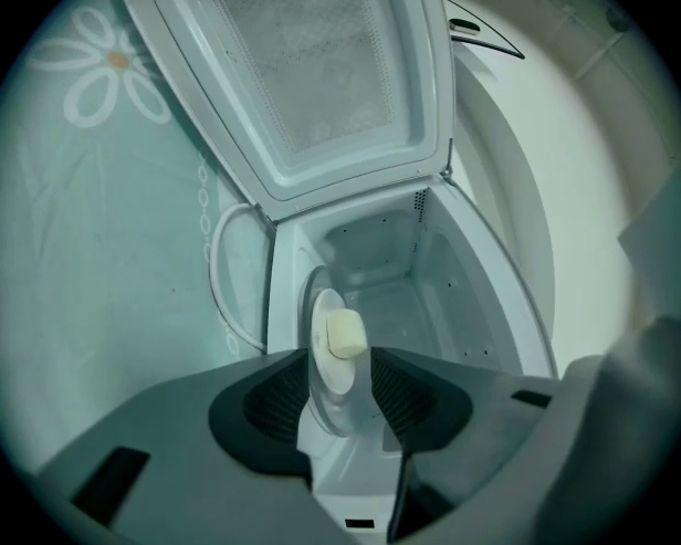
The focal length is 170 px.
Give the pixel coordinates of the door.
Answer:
(322, 86)

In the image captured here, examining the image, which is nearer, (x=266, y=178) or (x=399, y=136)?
(x=399, y=136)

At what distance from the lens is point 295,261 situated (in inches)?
7.52

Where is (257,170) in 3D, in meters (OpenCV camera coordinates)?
(-0.093, -0.112, 0.156)

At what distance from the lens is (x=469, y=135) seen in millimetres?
460

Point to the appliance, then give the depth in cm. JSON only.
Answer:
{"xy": [401, 286], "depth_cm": 40.3}

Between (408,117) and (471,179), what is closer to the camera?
(408,117)

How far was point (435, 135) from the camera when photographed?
13.3 centimetres

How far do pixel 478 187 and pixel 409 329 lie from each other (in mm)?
602

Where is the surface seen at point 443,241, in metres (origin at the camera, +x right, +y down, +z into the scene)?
(0.139, -0.041, 0.201)

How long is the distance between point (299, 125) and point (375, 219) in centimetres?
15.1

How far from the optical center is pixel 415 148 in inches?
5.81

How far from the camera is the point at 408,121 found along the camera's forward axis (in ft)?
0.415

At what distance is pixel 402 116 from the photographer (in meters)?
0.124

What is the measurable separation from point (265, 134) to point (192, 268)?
0.144 meters

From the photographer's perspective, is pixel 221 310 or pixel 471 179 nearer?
pixel 221 310

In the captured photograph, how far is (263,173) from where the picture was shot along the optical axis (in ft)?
0.525

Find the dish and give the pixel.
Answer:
(337, 375)

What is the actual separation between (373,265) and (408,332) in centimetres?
17.6

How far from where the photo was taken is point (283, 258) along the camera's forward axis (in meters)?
0.194
